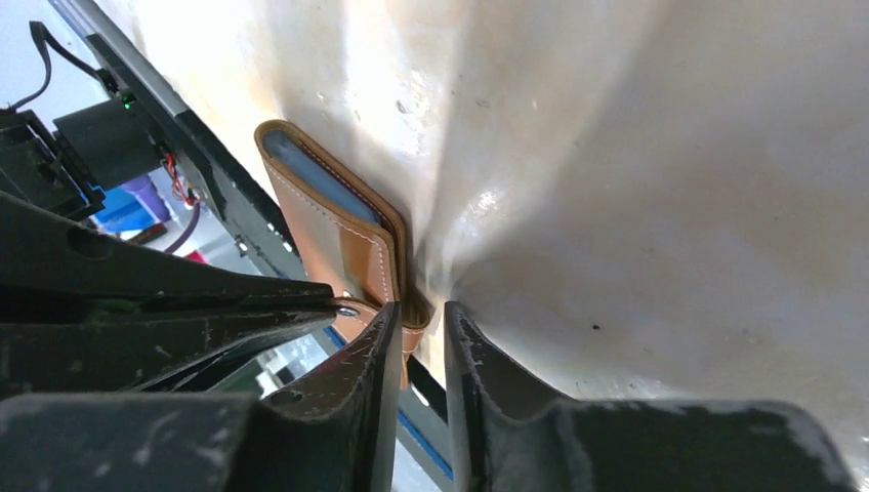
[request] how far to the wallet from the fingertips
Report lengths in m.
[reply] 0.036 metres
